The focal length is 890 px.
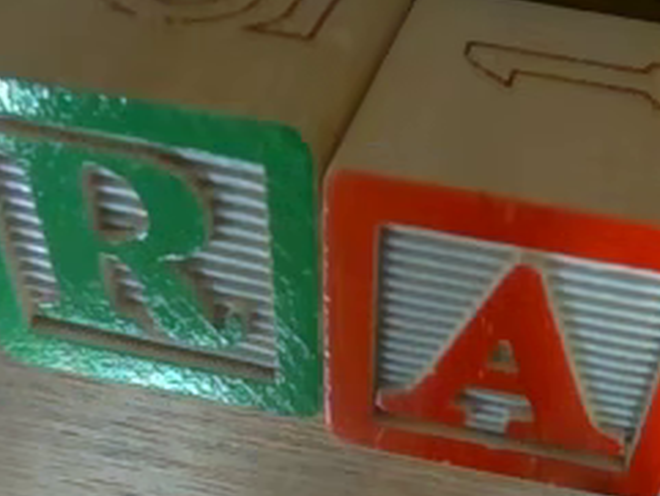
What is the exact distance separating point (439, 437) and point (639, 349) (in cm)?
1.9

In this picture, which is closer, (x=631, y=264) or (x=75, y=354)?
(x=631, y=264)

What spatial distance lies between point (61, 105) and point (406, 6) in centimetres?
2.9

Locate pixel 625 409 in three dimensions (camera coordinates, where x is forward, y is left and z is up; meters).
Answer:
(0.062, -0.022, -0.012)

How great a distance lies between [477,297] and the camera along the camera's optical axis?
0.193 ft

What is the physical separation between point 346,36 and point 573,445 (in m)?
0.035

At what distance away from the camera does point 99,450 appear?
0.151 meters

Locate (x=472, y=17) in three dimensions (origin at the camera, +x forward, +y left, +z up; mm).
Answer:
(72, -12, 19)

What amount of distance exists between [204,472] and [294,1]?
0.317ft

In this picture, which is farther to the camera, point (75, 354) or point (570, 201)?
point (75, 354)

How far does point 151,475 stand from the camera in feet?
0.494

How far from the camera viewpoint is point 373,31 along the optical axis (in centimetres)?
6.7

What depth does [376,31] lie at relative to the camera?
0.221 feet

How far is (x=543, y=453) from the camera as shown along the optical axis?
0.068 meters

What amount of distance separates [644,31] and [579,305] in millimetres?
28

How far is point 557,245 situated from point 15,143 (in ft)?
0.119

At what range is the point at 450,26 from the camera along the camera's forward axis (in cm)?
7.0

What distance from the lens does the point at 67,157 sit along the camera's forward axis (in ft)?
0.203

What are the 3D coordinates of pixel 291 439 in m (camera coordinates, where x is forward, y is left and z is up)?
(0.135, 0.005, -0.029)

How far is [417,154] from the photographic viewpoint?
57 millimetres
